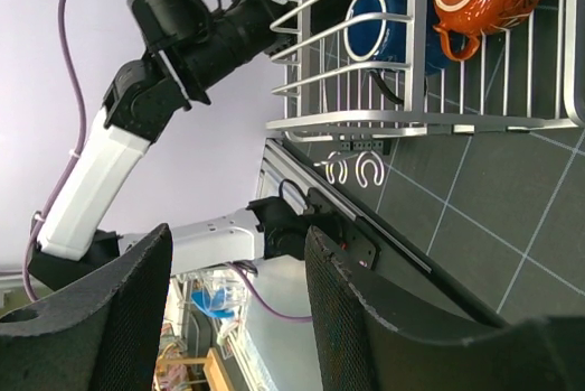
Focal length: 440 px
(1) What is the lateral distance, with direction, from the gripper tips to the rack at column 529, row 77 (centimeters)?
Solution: 26.0 centimeters to the right to line up with the rack at column 529, row 77.
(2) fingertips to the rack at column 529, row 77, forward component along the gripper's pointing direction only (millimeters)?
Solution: 242 millimeters from the fingertips.
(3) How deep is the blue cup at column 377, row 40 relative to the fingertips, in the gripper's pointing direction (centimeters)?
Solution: Something like 28.8 centimeters.
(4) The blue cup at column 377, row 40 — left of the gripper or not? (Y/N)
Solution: N
